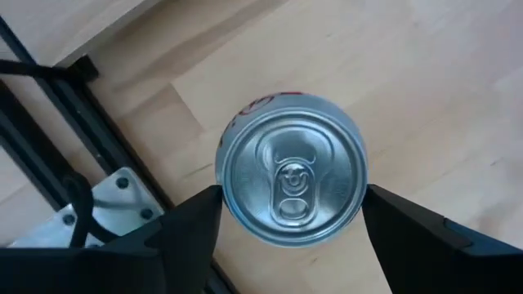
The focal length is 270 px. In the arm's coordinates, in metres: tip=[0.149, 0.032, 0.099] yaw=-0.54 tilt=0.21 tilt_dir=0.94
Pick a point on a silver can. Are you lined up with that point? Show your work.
Silver can: pixel (291, 170)
Going straight down, the gripper lands at: (288, 196)
Offset right in the image ≈ 0.000 m
Offset up in the image ≈ 0.014 m
Image right, in the arm's axes = (cos(yaw), sin(yaw)) = (cos(-0.54), sin(-0.54)) = (0.858, -0.514)
Image up, in the arm's axes = (-sin(yaw), cos(yaw)) = (0.514, 0.858)
Move = offset right × image right + offset up × image up = 0.000 × (0.858, -0.514) + 0.014 × (0.514, 0.858) = (0.007, 0.012) m
Goal = tip + move = (0.149, 0.032) + (0.007, 0.012) = (0.156, 0.044) m
Length of the move = √(0.007² + 0.012²) = 0.014 m
Lined up (within 0.02 m)? 0.014 < 0.02, so yes
